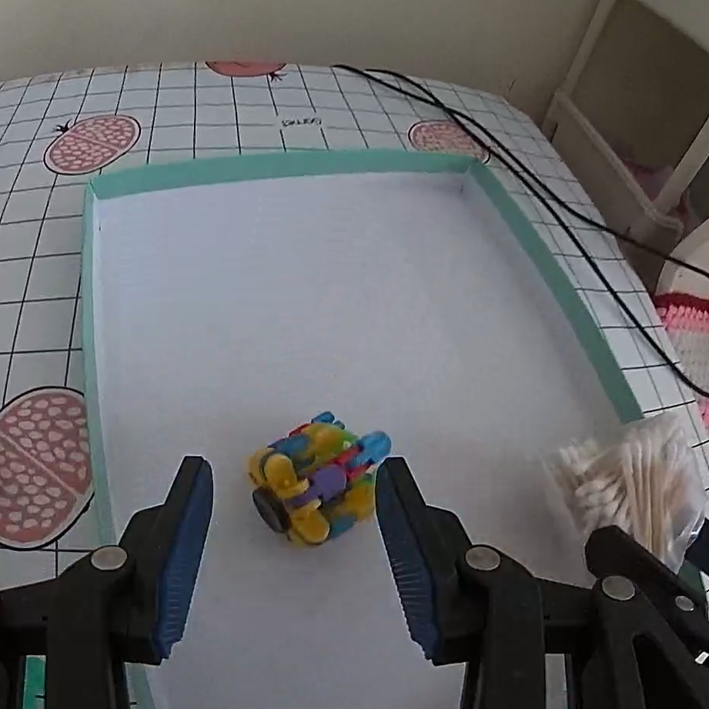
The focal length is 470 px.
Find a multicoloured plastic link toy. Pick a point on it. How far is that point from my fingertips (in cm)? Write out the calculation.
Where the fingertips would meet: at (288, 472), depth ~ 13.1 cm
Multicoloured plastic link toy: at (315, 478), depth ~ 13.8 cm
Forward = object depth - fingertip depth = 13.8 - 13.1 = 0.7 cm
Right of the fingertips ~ 0.8 cm
Down from the fingertips ~ 0.4 cm
Total distance = sqrt(forward**2 + right**2 + down**2) = sqrt(0.7**2 + 0.8**2 + 0.4**2) = 1.1 cm
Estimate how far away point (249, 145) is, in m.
0.284
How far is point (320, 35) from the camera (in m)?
0.382
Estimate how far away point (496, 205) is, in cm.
25.4
